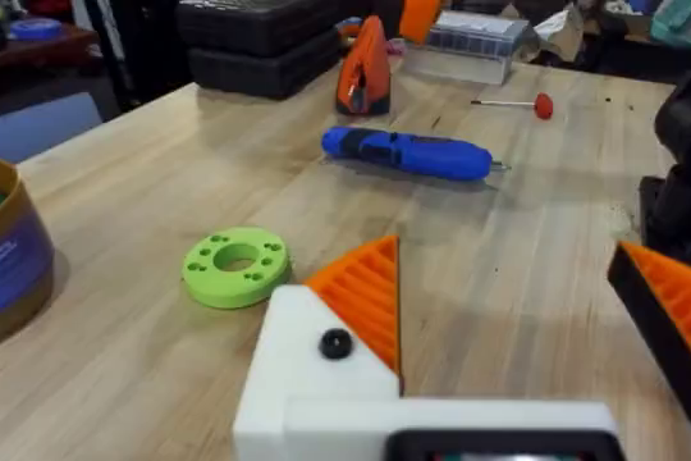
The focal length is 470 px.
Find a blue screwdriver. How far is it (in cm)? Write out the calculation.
Pixel: (452, 159)
Endpoints: (322, 137), (506, 168)
Apparent size = sqrt((506 - 322)^2 + (168 - 137)^2) = 187 px
Actual size: about 23.0 cm
Depth = focal length * actual size / apparent size = 470 * 23.0 / 187 = 57.8 cm
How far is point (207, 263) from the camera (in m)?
0.396
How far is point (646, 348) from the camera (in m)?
0.362
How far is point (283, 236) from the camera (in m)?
0.461
